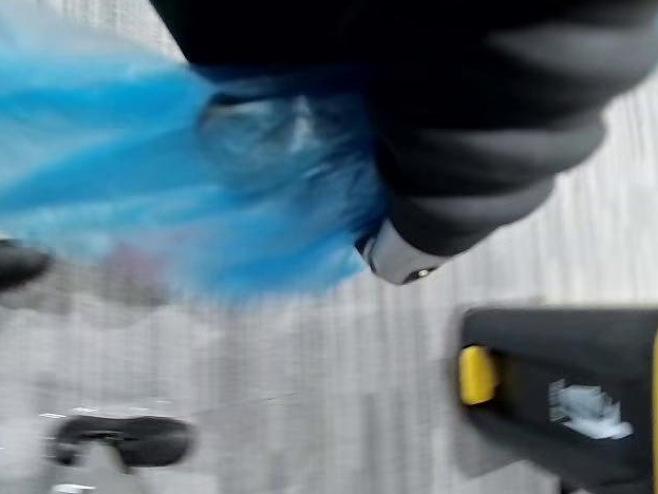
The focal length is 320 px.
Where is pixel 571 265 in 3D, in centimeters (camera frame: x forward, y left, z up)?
(99.2, -76.8, -5.8)

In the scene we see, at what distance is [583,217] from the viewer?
1056 millimetres

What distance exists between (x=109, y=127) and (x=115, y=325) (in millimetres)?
499

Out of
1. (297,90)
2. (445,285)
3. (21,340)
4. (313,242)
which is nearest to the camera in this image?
(297,90)

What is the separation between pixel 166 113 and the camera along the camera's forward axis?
10.9 centimetres

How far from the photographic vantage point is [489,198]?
6.5cm

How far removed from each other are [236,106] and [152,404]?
0.56 m

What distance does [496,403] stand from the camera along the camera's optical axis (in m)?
0.71

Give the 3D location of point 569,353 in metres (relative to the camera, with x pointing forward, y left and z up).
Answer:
(0.517, -0.401, -0.176)

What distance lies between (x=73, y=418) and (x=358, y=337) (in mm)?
488

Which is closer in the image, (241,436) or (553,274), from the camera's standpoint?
(241,436)

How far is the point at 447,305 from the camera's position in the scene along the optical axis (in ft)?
2.55

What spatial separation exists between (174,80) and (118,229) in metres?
0.06

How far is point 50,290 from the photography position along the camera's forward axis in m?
0.48

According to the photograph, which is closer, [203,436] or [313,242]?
[313,242]

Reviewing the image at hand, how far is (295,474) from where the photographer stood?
589 mm

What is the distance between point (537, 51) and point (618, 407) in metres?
0.62

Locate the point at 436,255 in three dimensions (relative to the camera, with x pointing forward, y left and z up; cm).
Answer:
(10.7, -3.6, -0.3)

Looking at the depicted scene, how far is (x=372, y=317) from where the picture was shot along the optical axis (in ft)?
2.28

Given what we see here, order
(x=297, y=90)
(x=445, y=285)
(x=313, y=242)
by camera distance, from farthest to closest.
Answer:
(x=445, y=285), (x=313, y=242), (x=297, y=90)

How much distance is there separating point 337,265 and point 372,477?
0.71 m

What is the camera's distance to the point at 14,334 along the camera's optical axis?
0.46 metres

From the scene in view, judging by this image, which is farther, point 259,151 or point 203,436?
point 203,436
